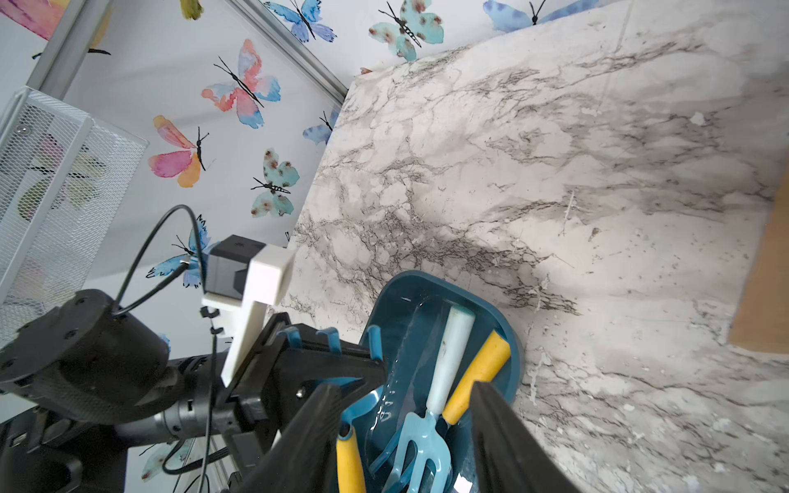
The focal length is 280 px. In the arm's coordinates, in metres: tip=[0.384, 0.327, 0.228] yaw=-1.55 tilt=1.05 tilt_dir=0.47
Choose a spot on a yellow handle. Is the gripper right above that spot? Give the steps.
Yellow handle: at (491, 356)
Where the gripper would land: (543, 391)
Error right in the picture ≈ -0.032 m
Error up in the picture ≈ 0.027 m
Picture right, in the arm's axes = (cos(yaw), sin(yaw)) = (cos(-1.55), sin(-1.55)) = (0.021, -1.000)
Picture up, in the arm's axes = (-sin(yaw), cos(yaw)) = (1.000, 0.021)
Move = error right × picture right + error up × picture up = -0.032 × (0.021, -1.000) + 0.027 × (1.000, 0.021) = (0.026, 0.033) m
Goal = tip + move = (0.384, 0.327) + (0.026, 0.033) = (0.410, 0.360) m
Length of the move = √(0.026² + 0.033²) = 0.042 m
Lined up (within 0.02 m)? 0.042 ≥ 0.02, so no
